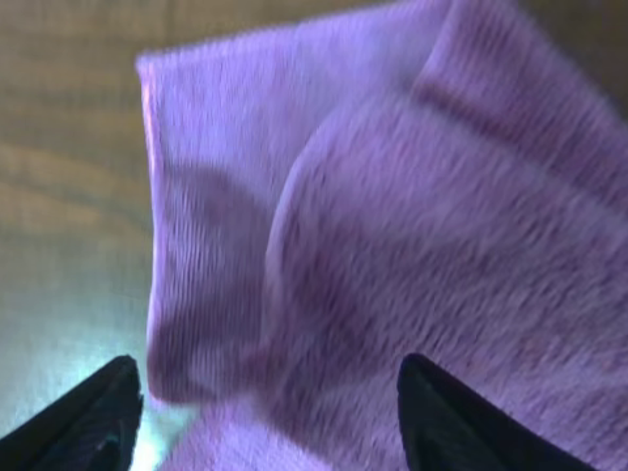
Prompt: With a tolerance of 0.04 metres, is the gripper pointed at the cloth @ 419,200?
Response: nope

Prompt: gripper pushed 0.1 metres where it points... still short of the cloth @ 419,200?
Response: nope

